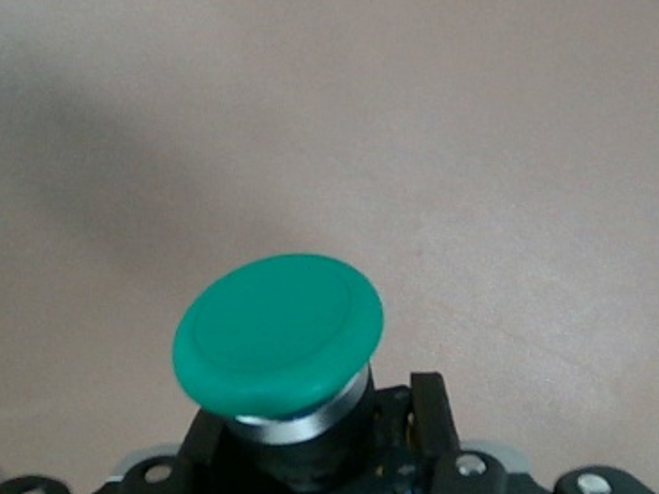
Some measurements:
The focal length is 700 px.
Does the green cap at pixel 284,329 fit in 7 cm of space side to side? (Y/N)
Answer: Y
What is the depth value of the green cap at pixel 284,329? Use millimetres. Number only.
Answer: 125
